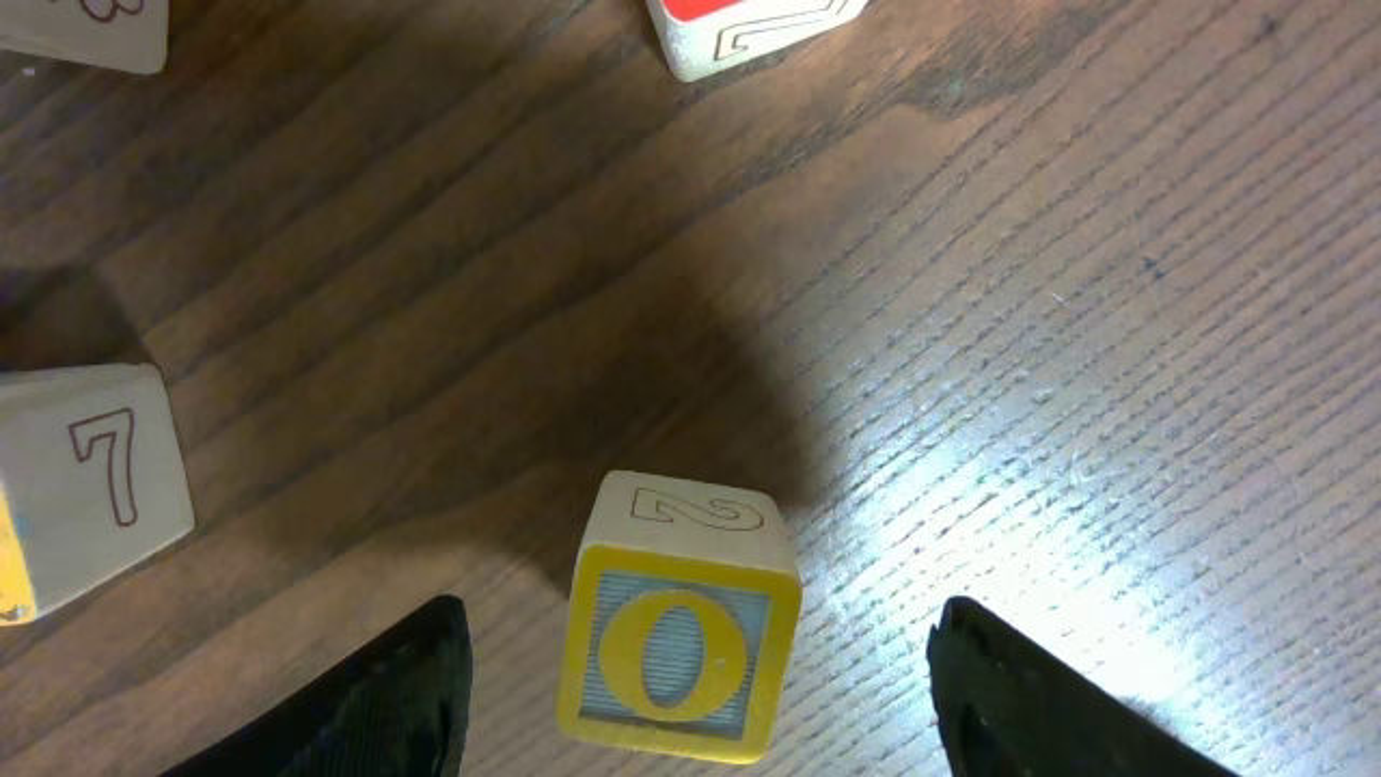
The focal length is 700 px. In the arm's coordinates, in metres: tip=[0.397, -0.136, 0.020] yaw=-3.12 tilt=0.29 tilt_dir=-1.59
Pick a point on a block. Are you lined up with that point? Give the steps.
Block: pixel (687, 581)
Spot straight below the gripper: (687, 637)
Offset right in the picture ~ 0.000 m
Offset up in the picture ~ 0.010 m
Picture right, in the arm's axes = (cos(yaw), sin(yaw)) = (cos(-3.12), sin(-3.12)) = (-1.000, -0.022)
Picture up, in the arm's axes = (-sin(yaw), cos(yaw)) = (0.022, -1.000)
Move = offset right * picture right + offset up * picture up = 0.000 * (-1.000, -0.022) + 0.010 * (0.022, -1.000) = (0.000, -0.010) m
Target = tip + move = (0.397, -0.136) + (0.000, -0.010) = (0.397, -0.146) m
Distance to move = sqrt(0.000**2 + (-0.010)**2) = 0.010 m
Lined up (within 0.02 m)? 0.010 < 0.02, so yes
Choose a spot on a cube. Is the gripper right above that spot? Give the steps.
Cube: pixel (717, 33)
Spot straight below the gripper: (687, 637)
Offset right in the picture ~ 0.004 m
Offset up in the picture ~ 0.079 m
Picture right, in the arm's axes = (cos(yaw), sin(yaw)) = (cos(-3.12), sin(-3.12)) = (-1.000, -0.022)
Picture up, in the arm's axes = (-sin(yaw), cos(yaw)) = (0.022, -1.000)
Move = offset right * picture right + offset up * picture up = 0.004 * (-1.000, -0.022) + 0.079 * (0.022, -1.000) = (-0.002, -0.079) m
Target = tip + move = (0.397, -0.136) + (-0.002, -0.079) = (0.395, -0.215) m
Distance to move = sqrt((-0.002)**2 + (-0.079)**2) = 0.079 m
Lined up (within 0.02 m)? 0.079 >= 0.02, so no
